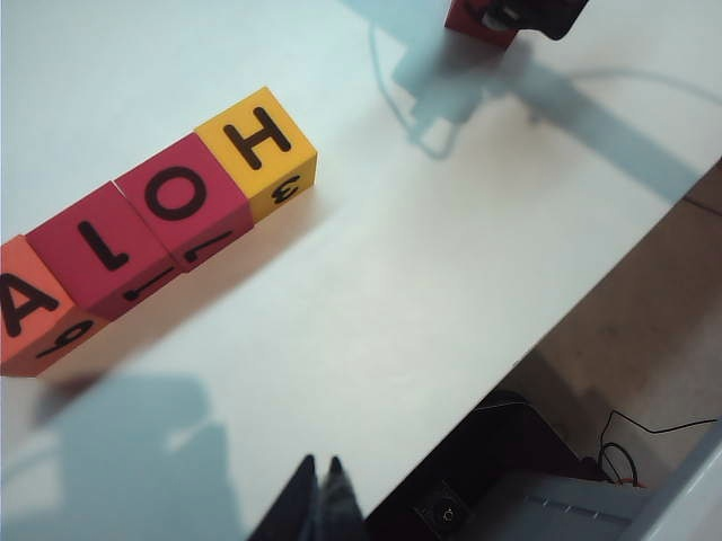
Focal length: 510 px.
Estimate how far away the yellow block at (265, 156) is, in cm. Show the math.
True size ~ 6.0 cm
Opposite edges: (233, 106), (291, 196)
Apparent size = sqrt((291 - 233)**2 + (196 - 106)**2) = 107 px
Depth = focal length * true size / apparent size = 510 * 6.0 / 107 = 28.6 cm
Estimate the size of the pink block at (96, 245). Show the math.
True size ~ 6.4 cm
Opposite edges: (68, 208), (139, 301)
Apparent size = sqrt((139 - 68)**2 + (301 - 208)**2) = 117 px
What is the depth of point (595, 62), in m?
0.399
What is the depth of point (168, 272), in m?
0.290
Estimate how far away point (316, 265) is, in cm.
33.3
